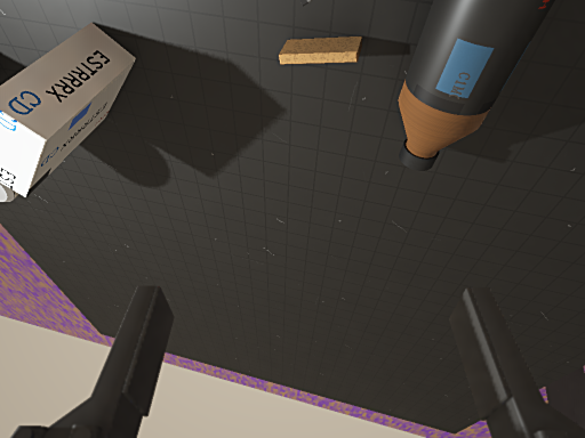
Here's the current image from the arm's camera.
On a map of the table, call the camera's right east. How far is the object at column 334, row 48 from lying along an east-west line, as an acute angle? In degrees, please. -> Approximately 9 degrees.
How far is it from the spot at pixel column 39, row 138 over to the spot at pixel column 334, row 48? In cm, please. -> Approximately 22.7 centimeters.
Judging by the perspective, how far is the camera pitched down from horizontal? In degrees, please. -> Approximately 39 degrees.
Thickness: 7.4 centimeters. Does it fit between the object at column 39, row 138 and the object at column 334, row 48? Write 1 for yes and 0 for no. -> 1
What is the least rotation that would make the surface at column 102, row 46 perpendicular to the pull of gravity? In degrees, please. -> Approximately 90 degrees.
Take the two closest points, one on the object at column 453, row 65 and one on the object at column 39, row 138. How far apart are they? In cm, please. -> Approximately 24.5 centimeters.
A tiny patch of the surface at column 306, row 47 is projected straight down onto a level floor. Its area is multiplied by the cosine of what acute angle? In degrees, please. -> Approximately 90 degrees.
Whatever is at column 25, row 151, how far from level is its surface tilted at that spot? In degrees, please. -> Approximately 0 degrees.
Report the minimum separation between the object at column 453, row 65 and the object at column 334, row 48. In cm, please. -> Approximately 3.7 centimeters.
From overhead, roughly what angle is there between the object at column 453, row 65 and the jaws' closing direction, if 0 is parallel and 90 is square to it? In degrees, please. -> Approximately 84 degrees.
